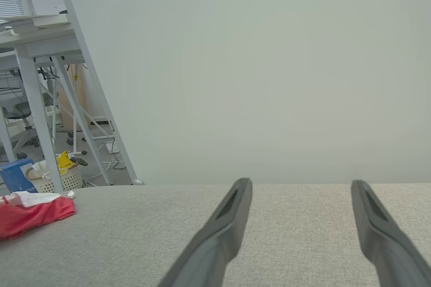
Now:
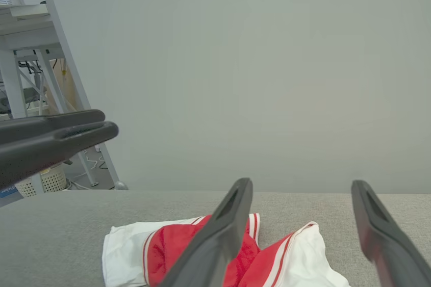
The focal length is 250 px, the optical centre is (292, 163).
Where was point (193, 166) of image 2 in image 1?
[206, 163]
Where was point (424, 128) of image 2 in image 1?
[423, 122]
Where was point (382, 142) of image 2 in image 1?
[384, 136]
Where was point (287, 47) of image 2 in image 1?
[293, 49]
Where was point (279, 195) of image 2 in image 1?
[289, 186]
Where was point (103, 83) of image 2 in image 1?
[121, 87]
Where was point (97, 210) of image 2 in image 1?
[125, 202]
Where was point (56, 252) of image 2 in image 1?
[94, 237]
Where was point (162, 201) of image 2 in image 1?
[183, 193]
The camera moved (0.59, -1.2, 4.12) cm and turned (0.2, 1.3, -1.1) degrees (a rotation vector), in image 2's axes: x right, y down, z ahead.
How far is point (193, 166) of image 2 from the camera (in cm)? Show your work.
Match in image 1: (206, 163)
Lens distortion: small
Without the rotation = (206, 163) rotated by (-0.2, -1.3, 1.1) degrees = (200, 162)
Parallax in x = 200 - 193 = 7 px, too small to triangulate
Depth ≈ 73.1 cm
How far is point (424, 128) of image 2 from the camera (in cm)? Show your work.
Match in image 1: (423, 122)
Lens distortion: small
Without the rotation = (423, 122) rotated by (-0.2, -1.3, 1.1) degrees = (417, 126)
Parallax in x = 417 - 424 = -7 px, too small to triangulate
Depth ≈ 56.5 cm
